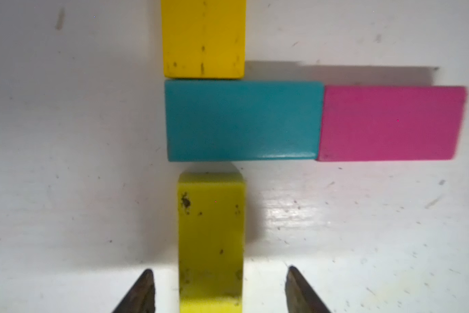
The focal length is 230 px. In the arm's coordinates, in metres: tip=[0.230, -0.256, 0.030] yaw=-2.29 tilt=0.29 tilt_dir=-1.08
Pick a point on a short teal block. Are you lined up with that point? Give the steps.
Short teal block: pixel (242, 121)
Going straight down, the gripper lands at: (217, 273)
Gap right in the picture: about 0.010 m
Gap up in the picture: about 0.060 m
Picture right, in the arm's axes = (cos(yaw), sin(yaw)) = (cos(-2.29), sin(-2.29)) = (-0.659, -0.752)
Picture up, in the arm's axes = (-sin(yaw), cos(yaw)) = (0.752, -0.659)
Move = gap right * picture right + gap up * picture up = 0.010 * (-0.659, -0.752) + 0.060 * (0.752, -0.659) = (0.039, -0.047) m
Target = tip + move = (0.230, -0.256) + (0.039, -0.047) = (0.269, -0.303) m
Length of the move = sqrt(0.039^2 + (-0.047)^2) = 0.061 m
Lined up (within 0.02 m)? 0.061 >= 0.02, so no
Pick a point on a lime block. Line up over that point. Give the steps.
Lime block: pixel (210, 223)
Going straight down, the gripper lands at: (217, 273)
Gap right in the picture: about -0.003 m
Gap up in the picture: about 0.021 m
Picture right, in the arm's axes = (cos(yaw), sin(yaw)) = (cos(-2.29), sin(-2.29)) = (-0.659, -0.752)
Picture up, in the arm's axes = (-sin(yaw), cos(yaw)) = (0.752, -0.659)
Move = gap right * picture right + gap up * picture up = -0.003 * (-0.659, -0.752) + 0.021 * (0.752, -0.659) = (0.018, -0.012) m
Target = tip + move = (0.230, -0.256) + (0.018, -0.012) = (0.248, -0.268) m
Length of the move = sqrt(0.018^2 + (-0.012)^2) = 0.022 m
Already lined up (within 0.02 m)? 0.022 >= 0.02, so no
